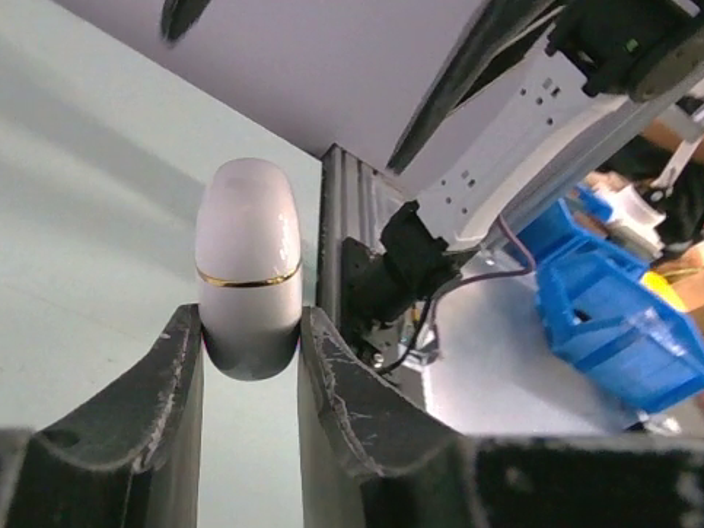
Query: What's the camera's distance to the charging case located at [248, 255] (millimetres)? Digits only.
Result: 124
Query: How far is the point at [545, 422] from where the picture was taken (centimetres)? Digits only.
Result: 82.0
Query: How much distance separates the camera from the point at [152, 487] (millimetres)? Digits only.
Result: 67
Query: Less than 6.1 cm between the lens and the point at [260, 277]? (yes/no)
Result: No
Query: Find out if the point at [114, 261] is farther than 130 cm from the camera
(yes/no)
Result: No
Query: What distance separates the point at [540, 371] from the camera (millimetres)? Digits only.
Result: 897
